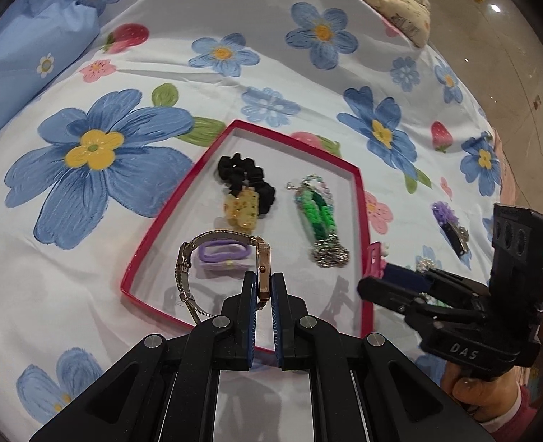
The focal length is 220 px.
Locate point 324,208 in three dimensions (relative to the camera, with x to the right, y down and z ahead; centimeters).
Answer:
(6.4, -1.5, 26.2)

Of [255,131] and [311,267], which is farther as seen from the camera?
[255,131]

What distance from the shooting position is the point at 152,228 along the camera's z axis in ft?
0.55

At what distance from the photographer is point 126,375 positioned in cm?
4.6

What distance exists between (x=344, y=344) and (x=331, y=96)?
52.2 cm

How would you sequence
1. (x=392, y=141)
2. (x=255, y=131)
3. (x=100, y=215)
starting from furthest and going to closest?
(x=392, y=141), (x=255, y=131), (x=100, y=215)

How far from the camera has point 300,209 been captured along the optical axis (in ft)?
0.89

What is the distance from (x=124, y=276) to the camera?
136mm

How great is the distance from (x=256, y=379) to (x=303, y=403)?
4.8cm

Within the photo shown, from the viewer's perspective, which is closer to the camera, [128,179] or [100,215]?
[100,215]

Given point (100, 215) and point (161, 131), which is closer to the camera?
point (100, 215)

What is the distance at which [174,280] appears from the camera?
0.558ft

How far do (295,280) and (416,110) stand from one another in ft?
2.09

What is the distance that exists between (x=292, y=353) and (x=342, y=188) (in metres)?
0.29

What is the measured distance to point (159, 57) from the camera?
0.31 m

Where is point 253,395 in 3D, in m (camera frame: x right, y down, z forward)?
(-0.012, 0.133, 0.130)

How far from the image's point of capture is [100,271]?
141 mm

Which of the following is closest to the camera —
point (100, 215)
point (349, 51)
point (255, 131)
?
point (100, 215)

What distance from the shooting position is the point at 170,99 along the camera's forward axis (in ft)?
0.97

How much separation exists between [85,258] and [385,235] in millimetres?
366

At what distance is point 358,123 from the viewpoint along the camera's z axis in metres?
0.47

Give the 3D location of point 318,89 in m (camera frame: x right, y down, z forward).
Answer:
(0.112, -0.304, 0.440)

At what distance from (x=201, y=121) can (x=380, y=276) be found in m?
0.30
